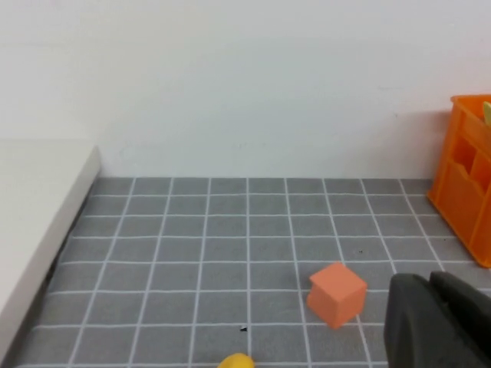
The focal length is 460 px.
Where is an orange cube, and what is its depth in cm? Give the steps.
Pixel: (336, 297)
Edge pixels: (316, 273), (356, 314)
Span in the image = √((356 − 316)² + (314 − 273)²) = 57 px
Real span ≈ 5.2 cm
Distance = focal length × real span ÷ span in the image = 460 × 5.2 ÷ 57 = 42.0 cm
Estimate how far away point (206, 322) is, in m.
0.421
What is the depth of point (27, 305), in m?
0.415
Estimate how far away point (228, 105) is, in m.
0.566
